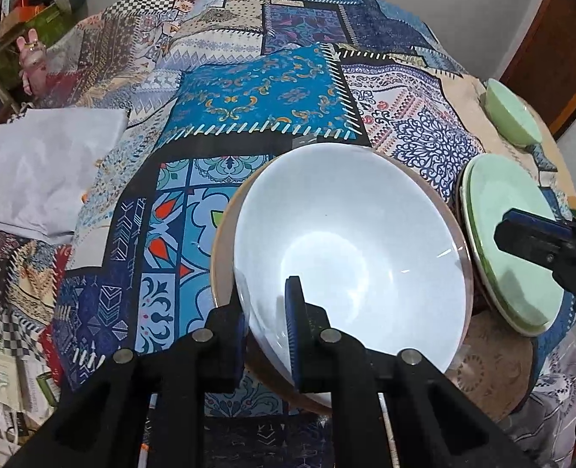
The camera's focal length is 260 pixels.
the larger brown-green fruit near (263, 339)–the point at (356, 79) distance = Not in frame
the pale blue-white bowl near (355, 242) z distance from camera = 6 inches
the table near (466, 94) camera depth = 12 inches
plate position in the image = (496, 194)
